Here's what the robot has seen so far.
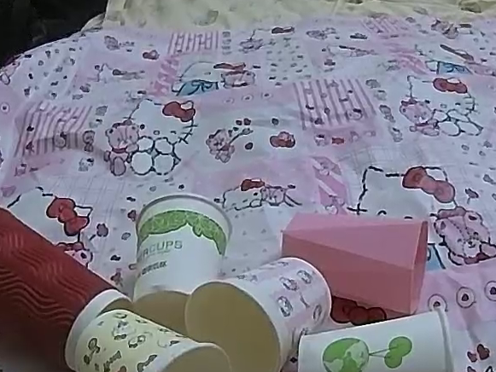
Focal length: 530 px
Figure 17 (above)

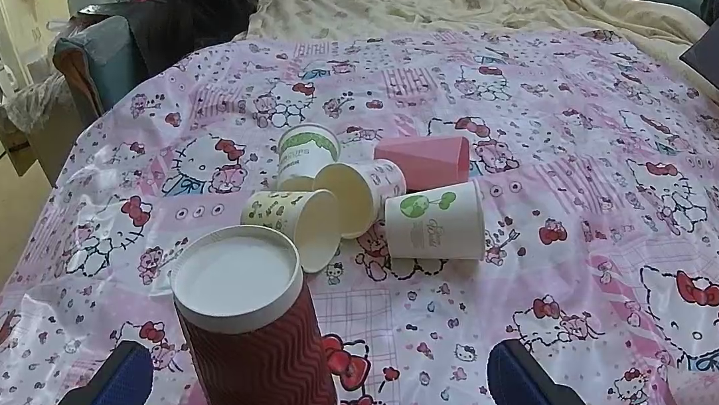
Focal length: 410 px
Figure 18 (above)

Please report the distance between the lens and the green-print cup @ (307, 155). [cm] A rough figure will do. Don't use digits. forty-one centimetres
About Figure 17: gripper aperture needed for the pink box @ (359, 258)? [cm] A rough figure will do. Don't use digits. eight centimetres
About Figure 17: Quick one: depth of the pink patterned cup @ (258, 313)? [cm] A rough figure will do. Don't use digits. twenty-eight centimetres
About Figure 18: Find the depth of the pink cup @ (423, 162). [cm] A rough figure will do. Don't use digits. forty centimetres
